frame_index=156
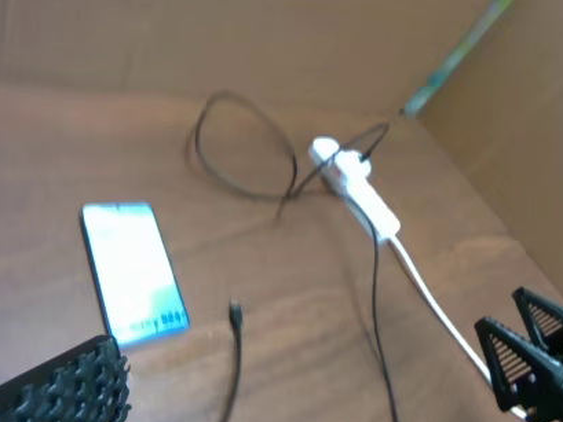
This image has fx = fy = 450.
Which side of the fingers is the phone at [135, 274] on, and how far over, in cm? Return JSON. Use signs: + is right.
{"right_cm": -20.7}
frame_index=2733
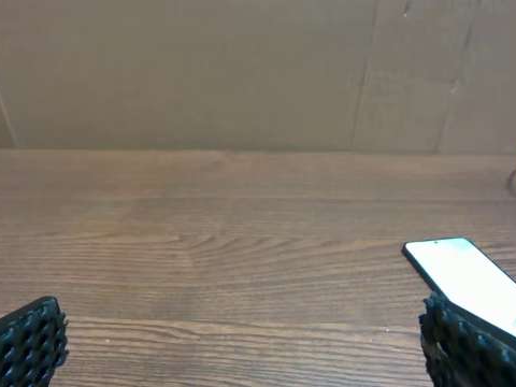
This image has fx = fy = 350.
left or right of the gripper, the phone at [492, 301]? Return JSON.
{"result": "right"}
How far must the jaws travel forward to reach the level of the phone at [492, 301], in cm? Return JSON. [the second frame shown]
{"result_cm": 16.1}
